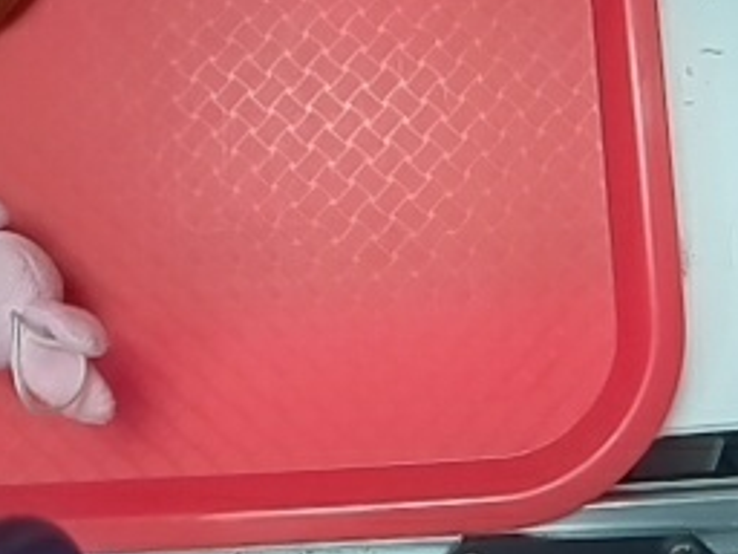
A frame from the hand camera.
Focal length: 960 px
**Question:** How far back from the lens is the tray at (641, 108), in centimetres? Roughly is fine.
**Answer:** That's 30 cm.

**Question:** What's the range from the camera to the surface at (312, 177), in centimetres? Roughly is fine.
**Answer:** That's 32 cm.

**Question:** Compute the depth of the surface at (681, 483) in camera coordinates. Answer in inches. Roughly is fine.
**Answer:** 12 in.

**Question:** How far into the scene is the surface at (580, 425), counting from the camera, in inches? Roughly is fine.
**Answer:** Roughly 12 in from the viewpoint.

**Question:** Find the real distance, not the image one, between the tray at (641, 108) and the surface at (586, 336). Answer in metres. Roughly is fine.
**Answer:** Around 0.08 m.

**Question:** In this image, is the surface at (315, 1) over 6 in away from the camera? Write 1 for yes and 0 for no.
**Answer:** 1

